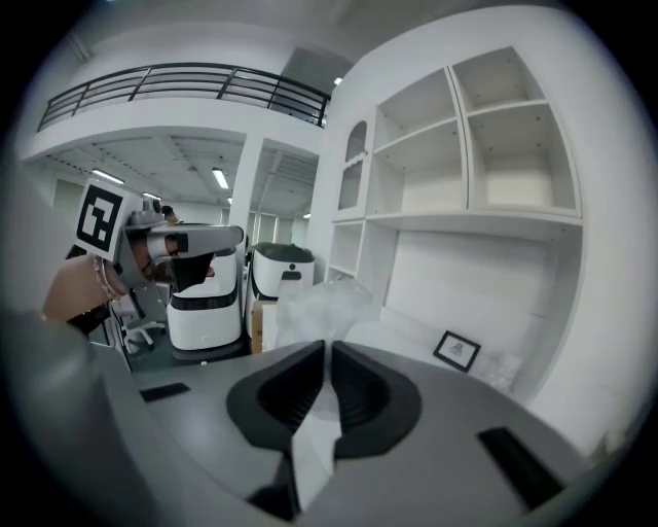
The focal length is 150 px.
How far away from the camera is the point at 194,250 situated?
133 mm

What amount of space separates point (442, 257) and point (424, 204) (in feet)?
0.885

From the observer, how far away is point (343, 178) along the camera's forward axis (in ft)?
2.630

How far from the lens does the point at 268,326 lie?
63.3 cm

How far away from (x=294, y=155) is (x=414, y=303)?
233.2cm

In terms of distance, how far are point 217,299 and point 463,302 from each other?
1.439 meters

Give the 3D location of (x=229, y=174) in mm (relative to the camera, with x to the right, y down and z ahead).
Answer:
(-2330, -2085, 2899)

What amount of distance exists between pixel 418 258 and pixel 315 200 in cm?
152.2

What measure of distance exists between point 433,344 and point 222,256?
135.8cm

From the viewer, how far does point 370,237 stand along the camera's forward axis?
678 mm

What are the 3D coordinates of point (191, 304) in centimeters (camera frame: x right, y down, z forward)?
(-97.2, 27.3, 85.0)

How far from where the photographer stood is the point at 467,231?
447 mm

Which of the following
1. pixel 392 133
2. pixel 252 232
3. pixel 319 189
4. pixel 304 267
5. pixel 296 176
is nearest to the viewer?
pixel 392 133

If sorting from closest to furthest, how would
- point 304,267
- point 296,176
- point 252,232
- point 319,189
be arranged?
point 304,267
point 319,189
point 296,176
point 252,232

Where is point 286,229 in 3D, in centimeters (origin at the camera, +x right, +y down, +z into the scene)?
(-175.7, -141.5, 587.9)

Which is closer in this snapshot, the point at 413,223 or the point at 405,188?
the point at 413,223

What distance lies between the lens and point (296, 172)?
2.703m

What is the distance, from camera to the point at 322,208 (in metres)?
1.626

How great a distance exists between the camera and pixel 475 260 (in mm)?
456

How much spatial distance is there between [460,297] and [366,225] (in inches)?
19.19

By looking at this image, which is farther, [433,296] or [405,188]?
[405,188]

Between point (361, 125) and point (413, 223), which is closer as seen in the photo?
point (413, 223)

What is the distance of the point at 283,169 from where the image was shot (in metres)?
2.560
